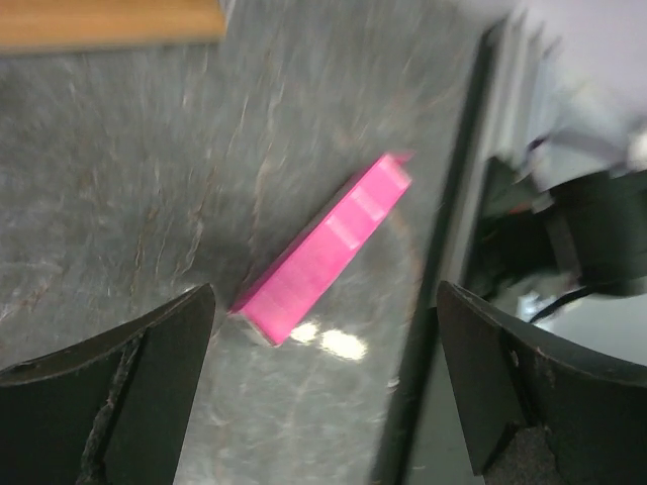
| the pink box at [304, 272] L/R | Left |
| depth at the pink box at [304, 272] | 25 centimetres |
